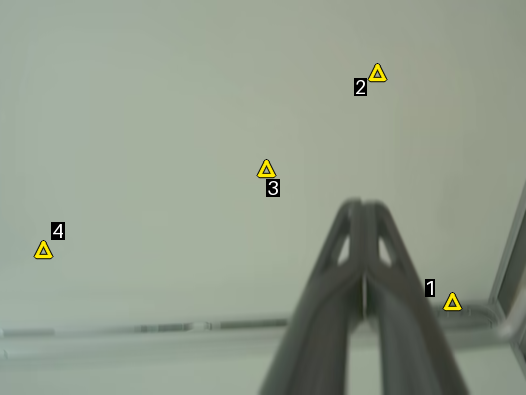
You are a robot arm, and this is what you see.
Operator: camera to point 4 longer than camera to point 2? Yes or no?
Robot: yes
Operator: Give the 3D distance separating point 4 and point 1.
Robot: around 88.3cm
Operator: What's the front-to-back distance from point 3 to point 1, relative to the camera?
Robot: around 15.7cm
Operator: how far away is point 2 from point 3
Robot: around 26.2cm
